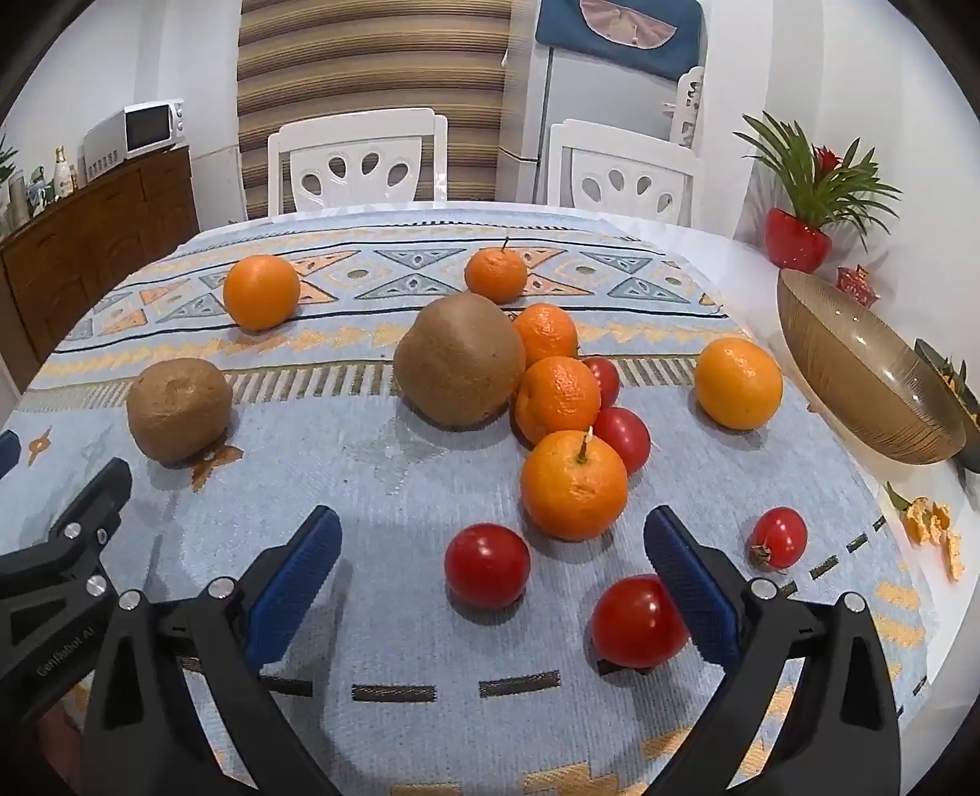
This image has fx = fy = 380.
<question>Suppose the wrist-camera picture is spun 180 degrees. Of the mandarin seen at column 559, row 396 or the tomato seen at column 637, row 626, which ends up closer to the image's top?</question>
<answer>the tomato</answer>
<question>If a scanner read this picture from top to bottom, which of the tomato seen at column 637, row 626 or the mandarin seen at column 559, row 396 would get scanned last?</question>
<answer>the tomato</answer>
<question>Does the tomato seen at column 637, row 626 fail to be farther from the camera than the mandarin seen at column 559, row 396?</question>
<answer>yes</answer>
